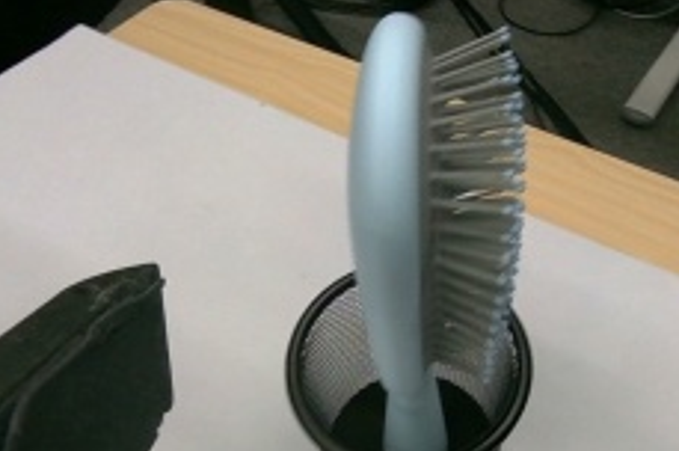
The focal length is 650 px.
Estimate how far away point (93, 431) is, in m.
0.071
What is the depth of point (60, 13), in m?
1.338
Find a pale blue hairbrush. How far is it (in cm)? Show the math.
Location: (419, 235)
Endpoints: (354, 237), (517, 237)
Size in the image = 517 − 354 = 163 px
Actual size ≈ 3.8 cm
Distance = focal length × actual size / size in the image = 650 × 3.8 / 163 = 15.2 cm
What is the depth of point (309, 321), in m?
0.248
